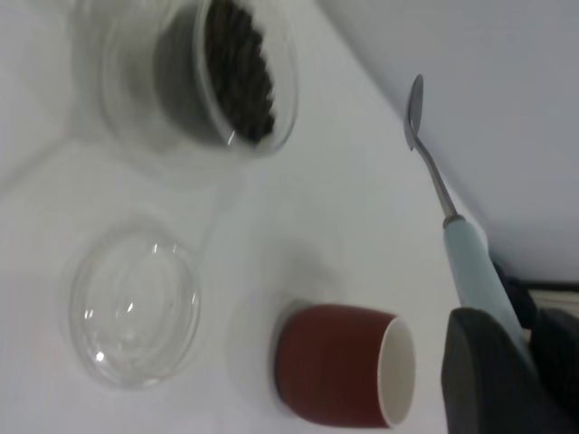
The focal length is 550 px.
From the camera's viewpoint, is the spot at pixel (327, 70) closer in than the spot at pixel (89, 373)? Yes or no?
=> No.
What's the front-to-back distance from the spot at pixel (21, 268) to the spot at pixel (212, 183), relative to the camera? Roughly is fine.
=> About 11 centimeters.
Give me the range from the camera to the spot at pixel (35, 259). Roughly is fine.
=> About 26 centimeters.
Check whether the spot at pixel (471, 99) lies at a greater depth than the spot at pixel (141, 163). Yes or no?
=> Yes.
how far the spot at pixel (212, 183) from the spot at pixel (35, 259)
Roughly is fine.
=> About 13 centimeters.
